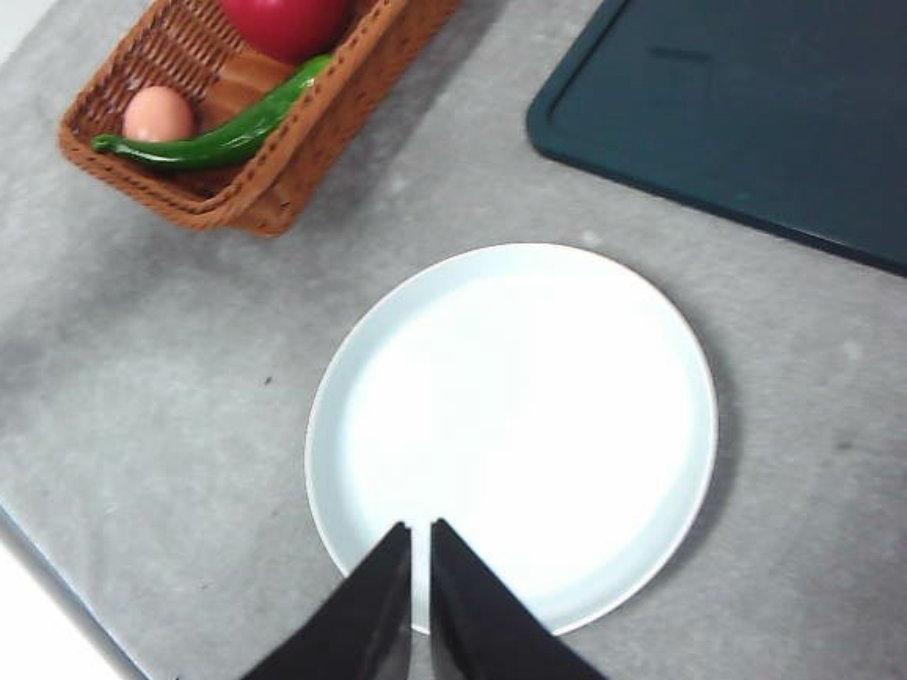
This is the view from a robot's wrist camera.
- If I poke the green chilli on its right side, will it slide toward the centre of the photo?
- No
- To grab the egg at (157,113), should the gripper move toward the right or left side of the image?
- Left
